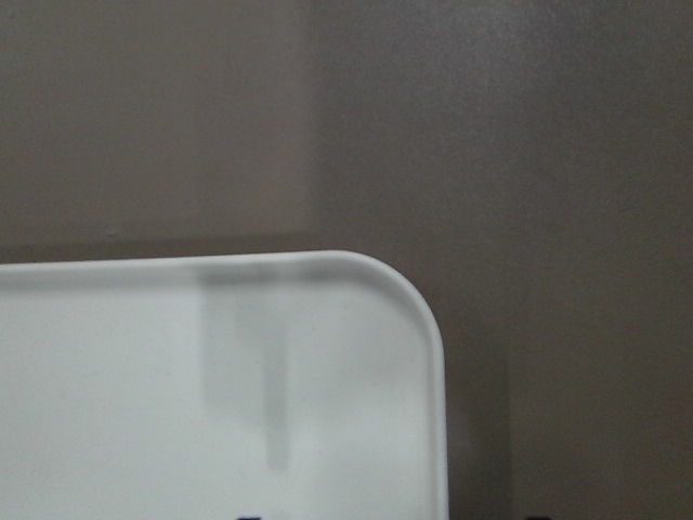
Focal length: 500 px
How far is the point at (459,408) from where the picture was taken? (in mm) Just the number.
=> 169
Give me the range from the camera to the point at (378,459). (in mm) Just the number.
=> 173
What depth would a depth sensor at the camera report for the point at (485,283)? (in mm) Just the number.
=> 166
From where this photo was taken, how far away is the point at (602,308)? (in mm) Just the number.
=> 158
ok so the point at (422,130) and the point at (75,343), which one is further away from the camera in this shot
=> point at (75,343)
the camera and the point at (120,107) more than 300 mm apart? (Y/N)
=> N
